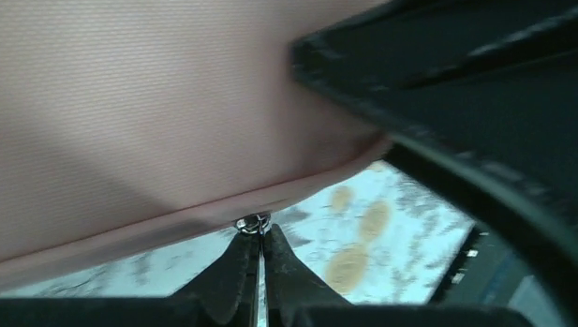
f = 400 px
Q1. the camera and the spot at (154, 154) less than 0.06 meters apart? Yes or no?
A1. no

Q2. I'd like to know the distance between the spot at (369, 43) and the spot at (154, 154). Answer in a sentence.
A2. I'd say 0.063 meters.

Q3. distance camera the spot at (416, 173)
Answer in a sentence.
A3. The camera is 0.143 meters from the spot at (416, 173).

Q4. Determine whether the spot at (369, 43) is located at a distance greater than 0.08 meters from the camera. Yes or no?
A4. yes

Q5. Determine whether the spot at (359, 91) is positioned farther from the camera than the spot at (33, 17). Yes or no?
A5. yes

